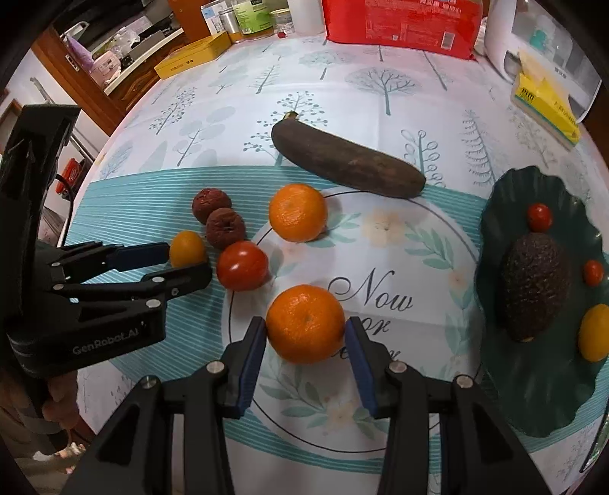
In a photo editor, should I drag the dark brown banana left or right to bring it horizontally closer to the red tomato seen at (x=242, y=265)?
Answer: left
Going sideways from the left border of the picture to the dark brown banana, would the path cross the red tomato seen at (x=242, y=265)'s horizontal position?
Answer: yes
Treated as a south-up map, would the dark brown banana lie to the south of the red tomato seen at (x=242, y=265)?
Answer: yes
